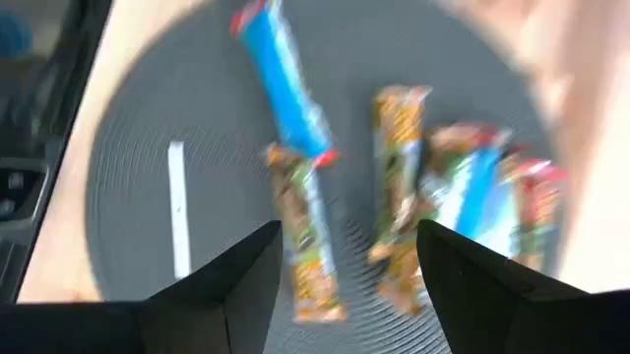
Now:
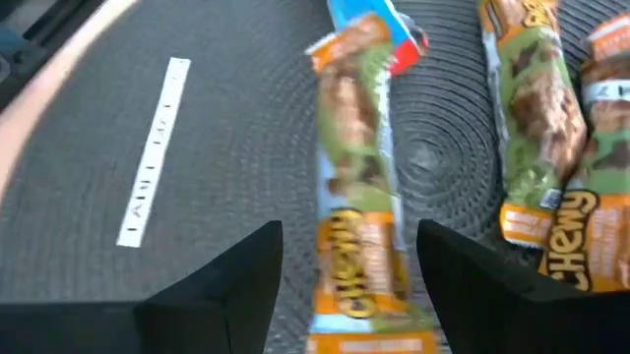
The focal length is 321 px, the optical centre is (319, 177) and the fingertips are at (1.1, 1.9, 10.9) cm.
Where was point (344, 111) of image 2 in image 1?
[291, 209]
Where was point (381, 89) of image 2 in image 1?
[308, 188]
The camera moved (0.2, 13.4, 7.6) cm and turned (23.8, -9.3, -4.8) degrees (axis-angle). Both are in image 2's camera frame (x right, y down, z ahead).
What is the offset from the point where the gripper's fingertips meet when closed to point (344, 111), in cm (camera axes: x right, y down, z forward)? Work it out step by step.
In image 1: (291, 209)
Lens distortion: small
With the camera's turn undone = (291, 209) rotated by (-23.8, 9.3, 4.8) degrees = (335, 358)
Disparity in y = 358 − 111 = 247 px
Pixels from centre = 358 − 177 = 181 px
Depth = (focal length × move down − pixels from centre × move ahead) ÷ disparity = (321 × 13.4 − 181 × 7.6) ÷ 247 = (4301.4 − 1375.6) ÷ 247 = 2925.8 ÷ 247 = 11.8 cm
Right of the camera = (x − centre x) × depth ÷ focal length = (344 − 319) × 11.8 ÷ 321 = 0.9 cm
Down from the camera = (y − centre y) × depth ÷ focal length = (111 − 177) × 11.8 ÷ 321 = -2.4 cm
From the fingertips = (right, down, depth) − fingertips = (0.9, -2.4, 11.8) − (1.1, 1.9, 10.9) = (-0.2, -4.3, 0.9) cm
Would the fingertips close on that exact spot? no
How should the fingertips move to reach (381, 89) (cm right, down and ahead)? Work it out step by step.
In image 1: (308, 188)
Lens distortion: small
With the camera's turn undone = (308, 188) rotated by (-23.8, 9.3, 4.8) degrees = (356, 334)
Disparity in y = 334 − 89 = 245 px
Pixels from centre = 334 − 177 = 157 px
Depth = (focal length × move down − pixels from centre × move ahead) ÷ disparity = (321 × 13.4 − 157 × 7.6) ÷ 245 = (4301.4 − 1193.2) ÷ 245 = 3108.2 ÷ 245 = 12.7 cm
Right of the camera = (x − centre x) × depth ÷ focal length = (381 − 319) × 12.7 ÷ 321 = 2.5 cm
Down from the camera = (y − centre y) × depth ÷ focal length = (89 − 177) × 12.7 ÷ 321 = -3.5 cm
From the fingertips = (right, down, depth) − fingertips = (2.5, -3.5, 12.7) − (1.1, 1.9, 10.9) = (1.4, -5.4, 1.8) cm
Would the fingertips close on that exact spot? no
